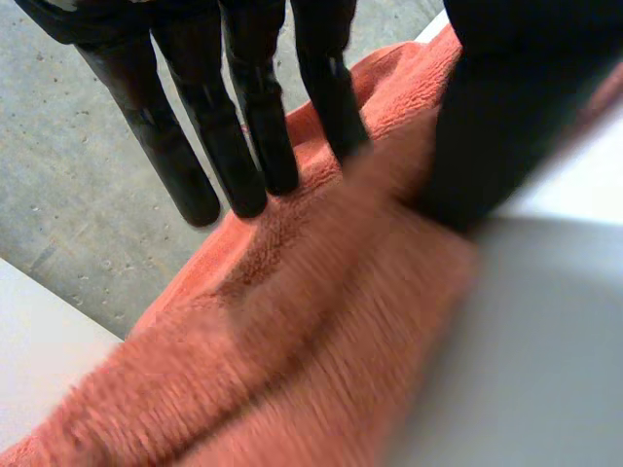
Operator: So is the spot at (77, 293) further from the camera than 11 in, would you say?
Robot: Yes.
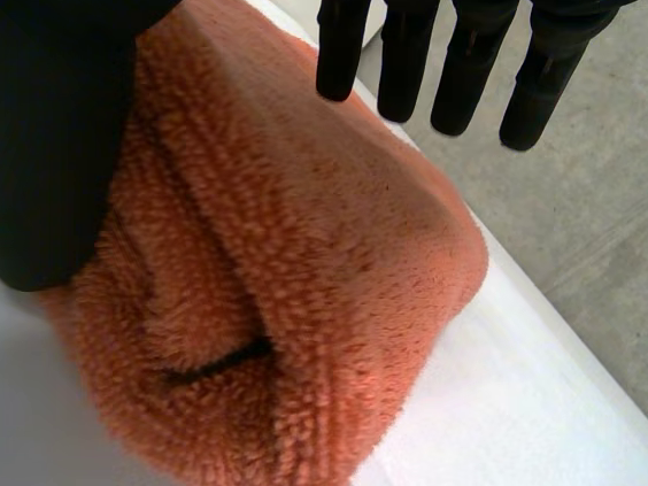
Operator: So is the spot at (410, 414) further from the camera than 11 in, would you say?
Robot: No.
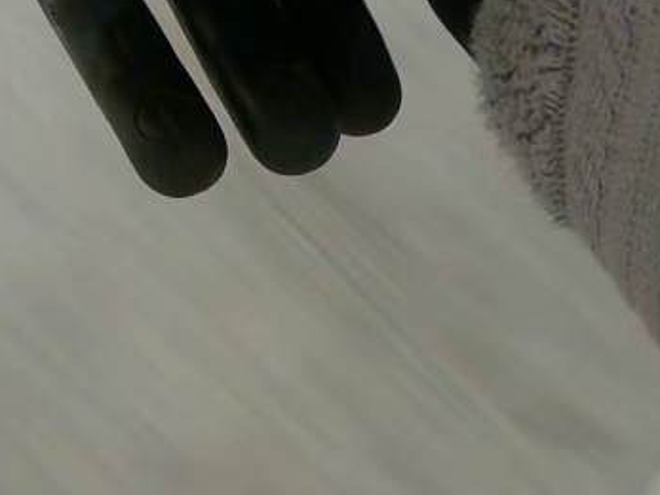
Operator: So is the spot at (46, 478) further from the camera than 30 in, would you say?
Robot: No.
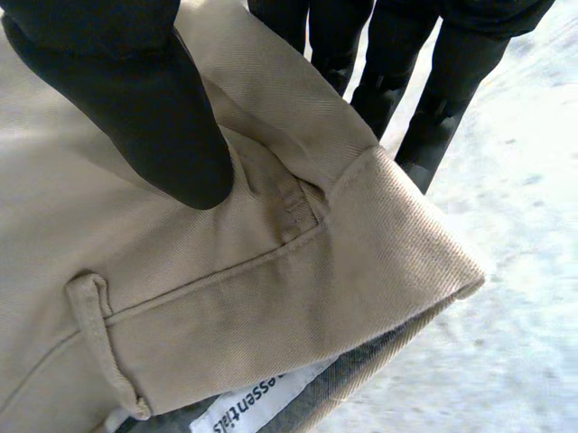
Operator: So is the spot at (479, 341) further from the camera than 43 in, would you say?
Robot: No.
